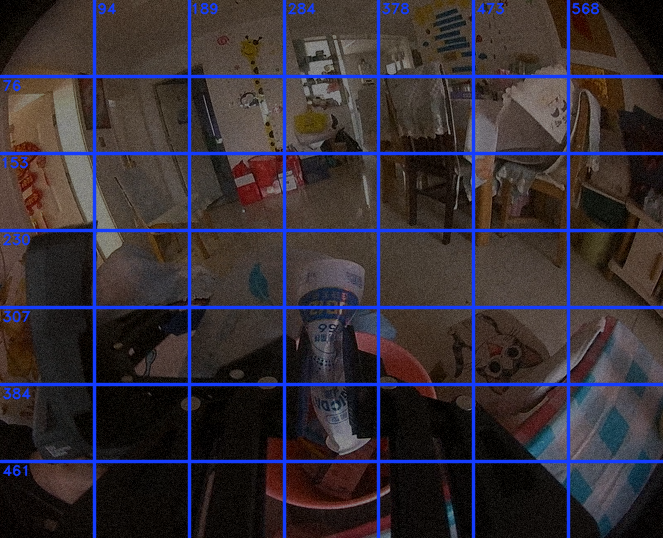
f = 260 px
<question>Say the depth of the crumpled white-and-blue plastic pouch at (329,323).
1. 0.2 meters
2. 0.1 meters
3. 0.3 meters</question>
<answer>2.</answer>
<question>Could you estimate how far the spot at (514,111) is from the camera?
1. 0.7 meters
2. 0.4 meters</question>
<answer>1.</answer>
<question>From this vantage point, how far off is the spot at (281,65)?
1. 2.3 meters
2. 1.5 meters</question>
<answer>1.</answer>
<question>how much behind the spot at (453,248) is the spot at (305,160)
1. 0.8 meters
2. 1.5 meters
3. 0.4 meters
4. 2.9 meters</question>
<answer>2.</answer>
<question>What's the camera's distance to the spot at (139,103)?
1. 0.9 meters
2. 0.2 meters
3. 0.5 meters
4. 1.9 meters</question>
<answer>4.</answer>
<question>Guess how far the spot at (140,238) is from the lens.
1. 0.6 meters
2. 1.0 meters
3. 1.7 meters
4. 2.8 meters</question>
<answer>3.</answer>
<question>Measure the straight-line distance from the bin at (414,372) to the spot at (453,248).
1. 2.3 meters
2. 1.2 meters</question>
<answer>2.</answer>
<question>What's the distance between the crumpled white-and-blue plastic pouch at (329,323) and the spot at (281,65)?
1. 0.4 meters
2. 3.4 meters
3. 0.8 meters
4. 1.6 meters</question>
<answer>2.</answer>
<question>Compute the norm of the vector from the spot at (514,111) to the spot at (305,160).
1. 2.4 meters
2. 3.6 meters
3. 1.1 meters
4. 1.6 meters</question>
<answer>1.</answer>
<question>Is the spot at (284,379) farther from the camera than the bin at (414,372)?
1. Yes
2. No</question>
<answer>2.</answer>
